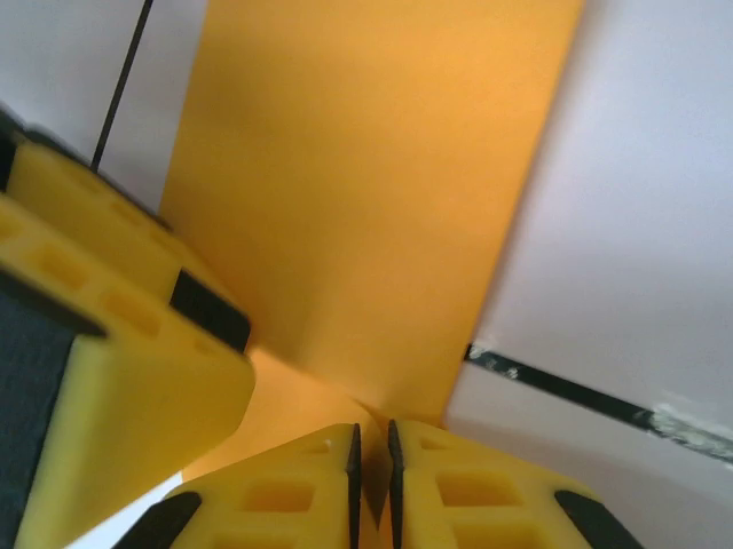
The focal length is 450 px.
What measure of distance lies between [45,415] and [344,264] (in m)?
0.07

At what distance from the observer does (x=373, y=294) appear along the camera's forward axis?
103mm

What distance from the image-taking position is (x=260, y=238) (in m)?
0.12

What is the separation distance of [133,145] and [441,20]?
3.91 inches

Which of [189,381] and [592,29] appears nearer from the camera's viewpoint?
[189,381]

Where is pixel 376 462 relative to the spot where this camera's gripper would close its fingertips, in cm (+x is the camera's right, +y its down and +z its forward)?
(0.0, 0.4, 0.2)

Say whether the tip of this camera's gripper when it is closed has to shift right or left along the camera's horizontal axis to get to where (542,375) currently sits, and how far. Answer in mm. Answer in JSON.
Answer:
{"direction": "right", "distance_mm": 33}

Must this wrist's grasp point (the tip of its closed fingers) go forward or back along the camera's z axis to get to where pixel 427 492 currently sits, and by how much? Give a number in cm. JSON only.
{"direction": "back", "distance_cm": 3.0}

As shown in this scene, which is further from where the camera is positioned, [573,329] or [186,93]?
[186,93]

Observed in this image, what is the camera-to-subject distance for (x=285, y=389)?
0.11 meters

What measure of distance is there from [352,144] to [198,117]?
50 millimetres

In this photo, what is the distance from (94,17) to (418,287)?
0.15 metres

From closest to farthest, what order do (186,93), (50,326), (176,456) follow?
(50,326) → (176,456) → (186,93)

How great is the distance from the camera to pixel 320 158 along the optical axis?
0.11m

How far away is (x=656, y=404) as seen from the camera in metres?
0.08

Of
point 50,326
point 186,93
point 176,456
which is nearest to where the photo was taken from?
point 50,326

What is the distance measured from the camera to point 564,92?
93 mm

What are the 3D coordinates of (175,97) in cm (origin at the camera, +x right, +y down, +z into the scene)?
(-5.8, -5.5, 13.6)

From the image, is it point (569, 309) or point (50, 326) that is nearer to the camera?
point (50, 326)

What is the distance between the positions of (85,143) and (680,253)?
0.17 meters

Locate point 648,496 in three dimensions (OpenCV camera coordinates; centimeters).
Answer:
(5.1, 3.9, 8.0)

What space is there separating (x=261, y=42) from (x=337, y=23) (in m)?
0.02

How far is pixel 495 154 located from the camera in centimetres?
9.5

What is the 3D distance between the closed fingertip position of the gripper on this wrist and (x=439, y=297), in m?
0.03

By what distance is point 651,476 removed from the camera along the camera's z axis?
0.08 meters

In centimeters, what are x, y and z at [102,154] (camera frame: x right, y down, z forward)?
(-8.5, -4.0, 14.5)

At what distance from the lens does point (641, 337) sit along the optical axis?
0.08m
